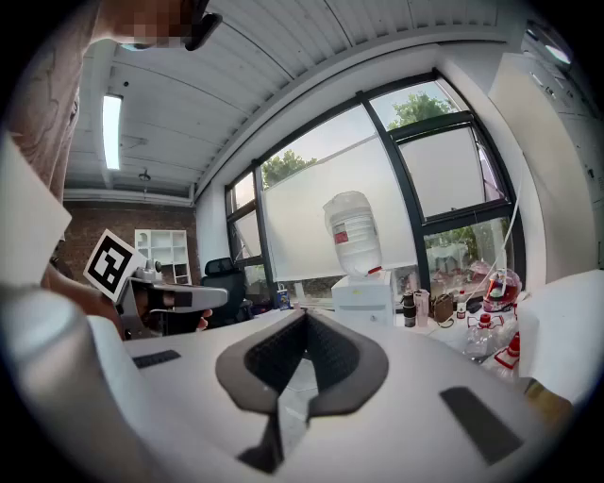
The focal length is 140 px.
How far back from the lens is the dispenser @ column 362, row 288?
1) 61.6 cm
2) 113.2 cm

1)

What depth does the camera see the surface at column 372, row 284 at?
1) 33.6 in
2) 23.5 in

2)

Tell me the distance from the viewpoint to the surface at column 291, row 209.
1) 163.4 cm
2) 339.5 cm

1)

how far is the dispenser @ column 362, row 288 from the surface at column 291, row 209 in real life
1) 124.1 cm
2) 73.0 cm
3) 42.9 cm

1)

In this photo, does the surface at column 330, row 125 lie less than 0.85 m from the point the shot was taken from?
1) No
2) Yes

1)

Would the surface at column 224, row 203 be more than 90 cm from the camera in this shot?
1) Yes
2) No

1)

